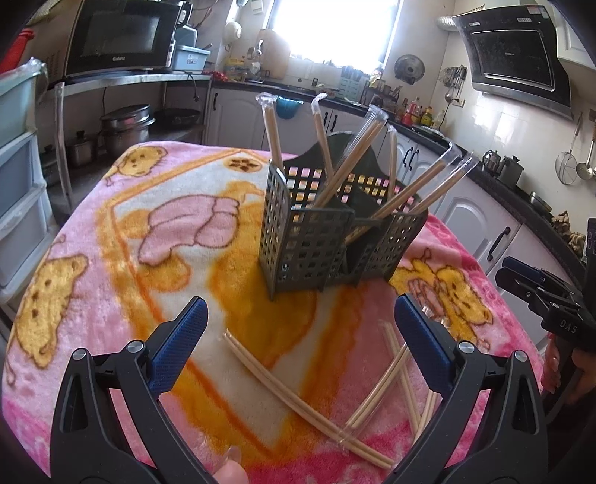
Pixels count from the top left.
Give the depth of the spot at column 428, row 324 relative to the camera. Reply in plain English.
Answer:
The z-distance from the camera to the spot at column 428, row 324 is 3.1 inches.
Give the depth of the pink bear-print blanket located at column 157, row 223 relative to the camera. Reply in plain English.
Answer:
The z-distance from the camera to the pink bear-print blanket located at column 157, row 223 is 10.9 inches.
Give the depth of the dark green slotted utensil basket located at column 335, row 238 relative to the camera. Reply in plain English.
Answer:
The z-distance from the camera to the dark green slotted utensil basket located at column 335, row 238 is 8.4 inches.
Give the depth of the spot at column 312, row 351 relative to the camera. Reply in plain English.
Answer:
The z-distance from the camera to the spot at column 312, row 351 is 7.7 inches.
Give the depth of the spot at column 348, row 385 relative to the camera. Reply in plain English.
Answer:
The z-distance from the camera to the spot at column 348, row 385 is 6.8 inches.
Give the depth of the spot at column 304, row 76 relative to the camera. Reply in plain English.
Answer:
The z-distance from the camera to the spot at column 304, row 76 is 64.6 inches.
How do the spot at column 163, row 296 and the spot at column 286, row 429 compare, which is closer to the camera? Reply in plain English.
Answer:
Comparing the spot at column 163, row 296 and the spot at column 286, row 429, the smaller distance from the camera belongs to the spot at column 286, row 429.
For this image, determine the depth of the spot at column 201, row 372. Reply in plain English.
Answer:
From the look of it, the spot at column 201, row 372 is 6.0 inches from the camera.
